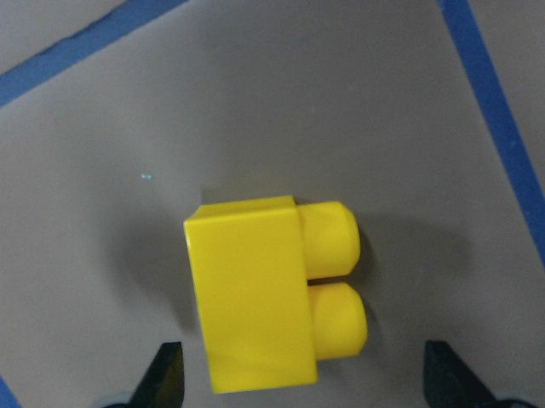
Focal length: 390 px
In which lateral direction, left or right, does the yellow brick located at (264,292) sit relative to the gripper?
left

